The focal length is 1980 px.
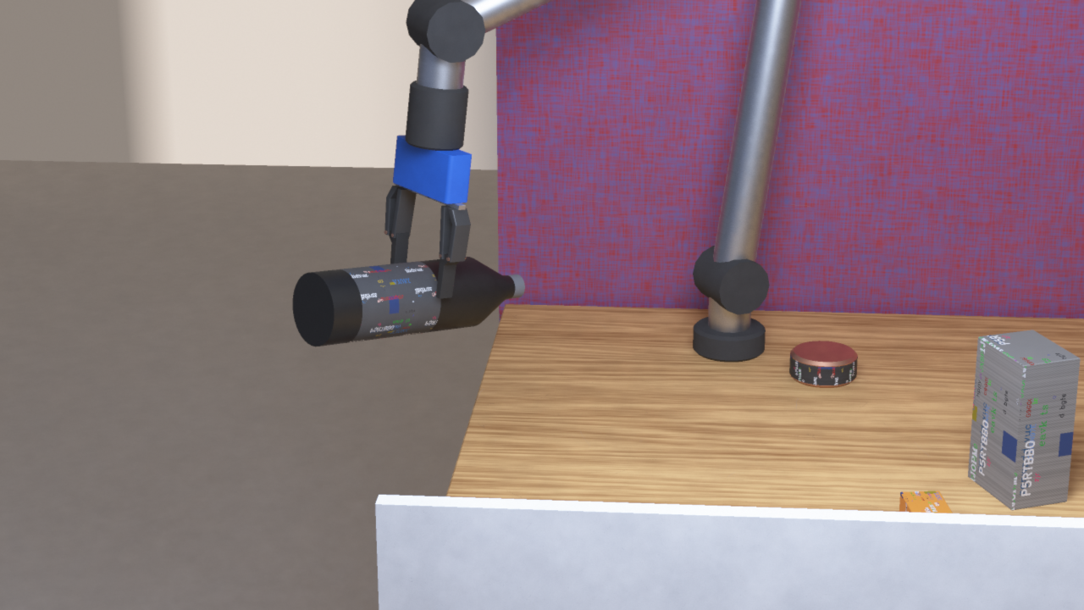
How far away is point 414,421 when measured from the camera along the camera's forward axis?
187.56 inches

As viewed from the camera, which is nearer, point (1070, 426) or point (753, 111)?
point (1070, 426)

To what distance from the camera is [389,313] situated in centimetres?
234.7

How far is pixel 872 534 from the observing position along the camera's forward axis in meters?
1.748

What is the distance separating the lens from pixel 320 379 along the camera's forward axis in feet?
16.497

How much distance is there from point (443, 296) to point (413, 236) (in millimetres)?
3802

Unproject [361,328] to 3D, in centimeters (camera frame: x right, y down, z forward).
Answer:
(-21.2, 2.7, 233.0)

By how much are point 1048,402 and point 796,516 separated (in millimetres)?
494

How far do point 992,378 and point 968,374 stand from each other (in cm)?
37.7

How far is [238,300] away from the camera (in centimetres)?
560.5

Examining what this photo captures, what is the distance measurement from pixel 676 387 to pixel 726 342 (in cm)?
11.4

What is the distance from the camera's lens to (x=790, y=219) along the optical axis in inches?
107.74

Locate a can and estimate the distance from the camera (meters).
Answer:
(823, 364), 2.479 meters

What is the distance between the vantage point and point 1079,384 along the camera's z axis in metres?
2.502

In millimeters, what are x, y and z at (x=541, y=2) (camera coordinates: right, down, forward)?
(-1, -358, 2351)

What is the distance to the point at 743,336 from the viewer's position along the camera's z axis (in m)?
2.569

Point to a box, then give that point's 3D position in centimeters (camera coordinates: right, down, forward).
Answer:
(1023,418), at (51.4, 12.2, 211.8)

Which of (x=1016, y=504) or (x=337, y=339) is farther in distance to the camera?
(x=337, y=339)

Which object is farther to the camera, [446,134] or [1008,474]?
[446,134]
